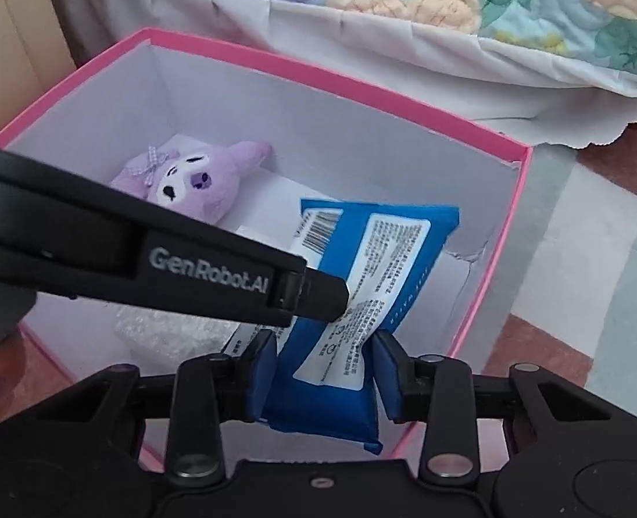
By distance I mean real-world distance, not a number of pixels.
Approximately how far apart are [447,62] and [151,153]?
8.73 inches

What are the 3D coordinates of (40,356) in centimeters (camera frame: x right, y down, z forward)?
(-19.1, 6.9, 24.8)

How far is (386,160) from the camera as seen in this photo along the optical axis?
0.252m

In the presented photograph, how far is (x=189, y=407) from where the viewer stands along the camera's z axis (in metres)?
0.073

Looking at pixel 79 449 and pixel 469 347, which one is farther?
pixel 469 347

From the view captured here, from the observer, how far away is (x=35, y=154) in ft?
0.801

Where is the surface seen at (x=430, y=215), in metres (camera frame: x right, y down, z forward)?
(0.040, -0.015, 0.151)

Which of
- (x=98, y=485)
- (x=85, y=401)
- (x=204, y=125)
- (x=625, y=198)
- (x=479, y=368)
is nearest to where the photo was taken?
(x=98, y=485)

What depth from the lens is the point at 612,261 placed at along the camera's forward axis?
0.261 meters

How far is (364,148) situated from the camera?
0.835 ft

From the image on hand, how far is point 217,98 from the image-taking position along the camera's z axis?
0.962ft

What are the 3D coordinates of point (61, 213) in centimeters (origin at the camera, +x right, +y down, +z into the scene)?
(-4.2, -0.7, 6.2)

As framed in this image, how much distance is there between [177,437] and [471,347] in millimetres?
219

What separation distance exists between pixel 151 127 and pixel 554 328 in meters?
0.341

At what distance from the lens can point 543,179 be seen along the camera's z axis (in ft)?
0.930

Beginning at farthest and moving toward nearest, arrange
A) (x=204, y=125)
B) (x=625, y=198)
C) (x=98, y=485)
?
(x=204, y=125)
(x=625, y=198)
(x=98, y=485)

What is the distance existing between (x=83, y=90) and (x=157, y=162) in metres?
0.078

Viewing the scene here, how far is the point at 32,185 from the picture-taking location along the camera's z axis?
5.8cm

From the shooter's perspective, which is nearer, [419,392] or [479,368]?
[419,392]

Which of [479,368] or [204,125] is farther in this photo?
[204,125]

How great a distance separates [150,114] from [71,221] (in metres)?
0.298

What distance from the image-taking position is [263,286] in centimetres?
10.2

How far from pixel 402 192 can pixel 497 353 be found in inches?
4.60
